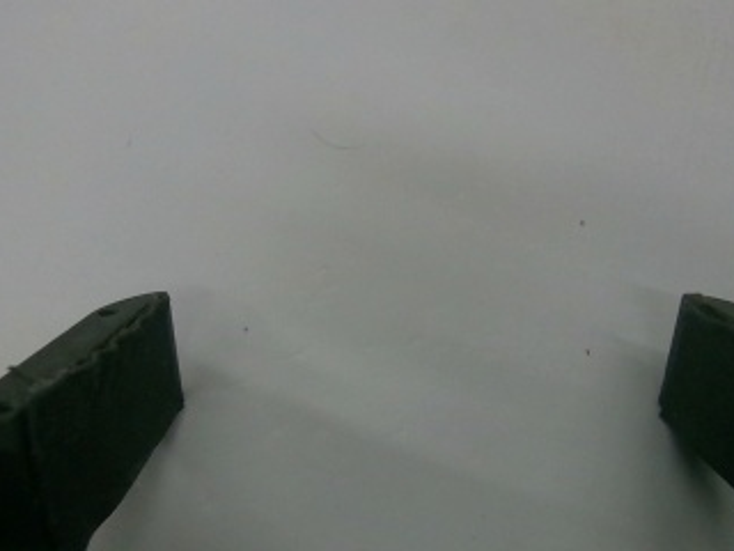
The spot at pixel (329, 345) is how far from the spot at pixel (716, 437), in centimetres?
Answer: The distance of the spot at pixel (716, 437) from the spot at pixel (329, 345) is about 8 cm.
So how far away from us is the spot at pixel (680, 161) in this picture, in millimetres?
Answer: From the viewpoint of this photo, the spot at pixel (680, 161) is 131 mm away.
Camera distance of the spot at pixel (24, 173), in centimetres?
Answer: Relative to the camera, the spot at pixel (24, 173) sits at a depth of 14 cm.
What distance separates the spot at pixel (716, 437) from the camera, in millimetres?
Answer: The spot at pixel (716, 437) has a depth from the camera of 82 mm.
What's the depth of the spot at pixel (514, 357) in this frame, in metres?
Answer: The spot at pixel (514, 357) lies at roughly 0.12 m from the camera.
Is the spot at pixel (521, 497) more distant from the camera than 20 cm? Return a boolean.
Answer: False
